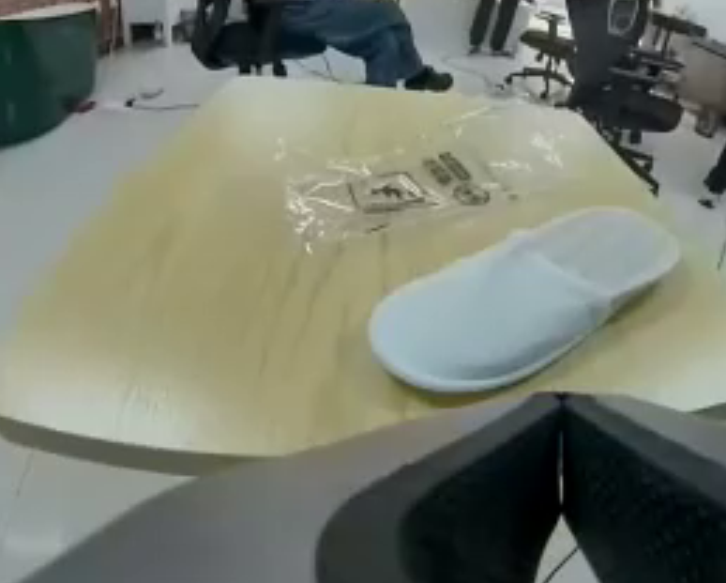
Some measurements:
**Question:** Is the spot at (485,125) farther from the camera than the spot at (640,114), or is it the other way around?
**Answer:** the spot at (640,114)

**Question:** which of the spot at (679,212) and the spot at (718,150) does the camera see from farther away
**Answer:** the spot at (718,150)

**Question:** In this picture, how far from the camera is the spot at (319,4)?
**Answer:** approx. 169 cm

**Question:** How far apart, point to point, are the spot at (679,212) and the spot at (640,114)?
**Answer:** approx. 58 cm

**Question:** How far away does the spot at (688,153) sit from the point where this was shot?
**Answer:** approx. 224 cm

